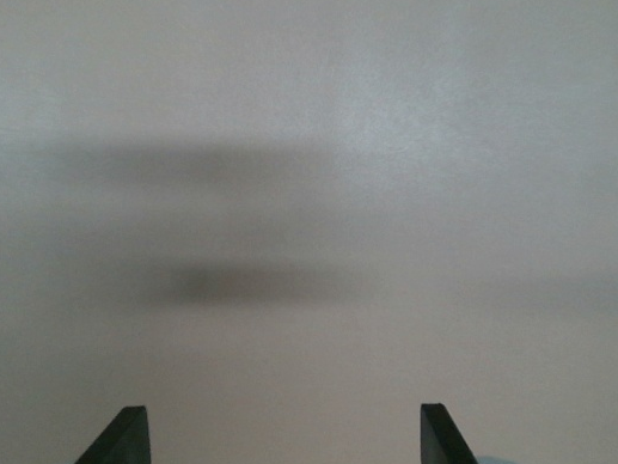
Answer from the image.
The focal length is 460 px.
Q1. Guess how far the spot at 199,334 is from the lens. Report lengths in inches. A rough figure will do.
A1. 14 inches

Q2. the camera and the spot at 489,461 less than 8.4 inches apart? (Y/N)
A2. N

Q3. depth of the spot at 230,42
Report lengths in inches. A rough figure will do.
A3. 12 inches

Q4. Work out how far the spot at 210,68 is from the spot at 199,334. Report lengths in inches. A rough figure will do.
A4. 8 inches

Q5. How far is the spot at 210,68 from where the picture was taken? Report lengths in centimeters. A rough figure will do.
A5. 32 centimeters

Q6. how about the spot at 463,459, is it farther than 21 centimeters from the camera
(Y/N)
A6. N

